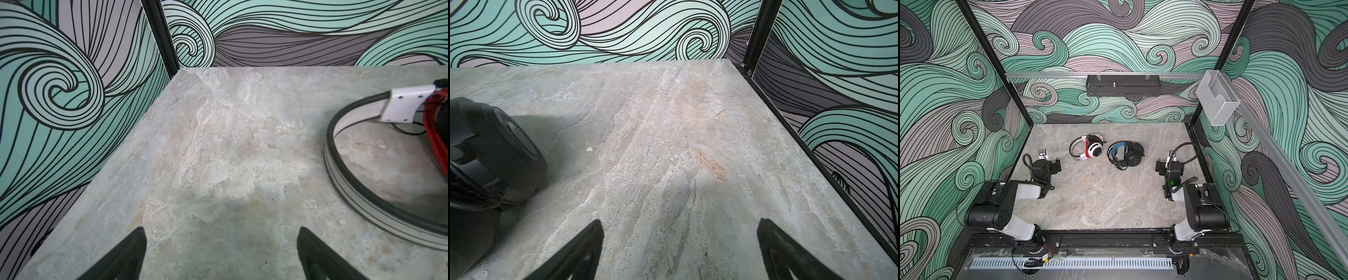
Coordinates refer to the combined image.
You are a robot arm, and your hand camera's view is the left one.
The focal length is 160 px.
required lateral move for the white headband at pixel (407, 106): Right
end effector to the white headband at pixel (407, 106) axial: 12.2 centimetres
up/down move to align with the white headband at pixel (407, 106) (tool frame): Up by 4.1 centimetres
